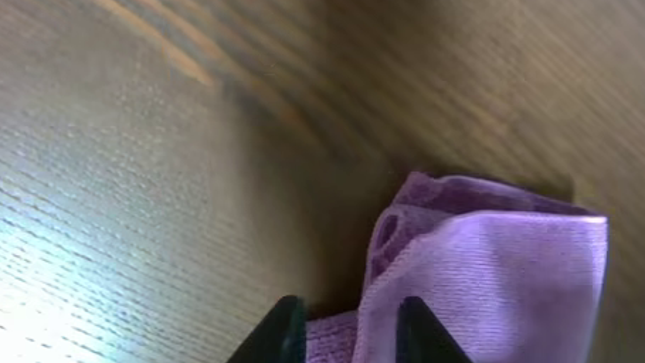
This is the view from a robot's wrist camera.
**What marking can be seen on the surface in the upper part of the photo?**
It has streaks of lighter and darker brown, like wood grain.

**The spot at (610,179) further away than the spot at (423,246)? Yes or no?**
Yes

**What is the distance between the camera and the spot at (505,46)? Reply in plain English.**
The camera is 25.8 cm from the spot at (505,46).

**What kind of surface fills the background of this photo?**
It is a brown surface that looks like wood.

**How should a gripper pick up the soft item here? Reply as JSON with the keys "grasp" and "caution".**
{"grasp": "pinch a raised fold and lift slowly", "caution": "avoid pressing the fingertips hard into the surface below"}

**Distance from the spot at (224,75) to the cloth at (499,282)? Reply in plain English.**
I'd say 16.1 cm.

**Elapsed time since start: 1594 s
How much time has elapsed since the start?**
1594 seconds have elapsed since the start.

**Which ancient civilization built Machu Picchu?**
Machu Picchu was built by the Inca.

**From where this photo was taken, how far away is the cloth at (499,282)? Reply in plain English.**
That's 21.7 cm.

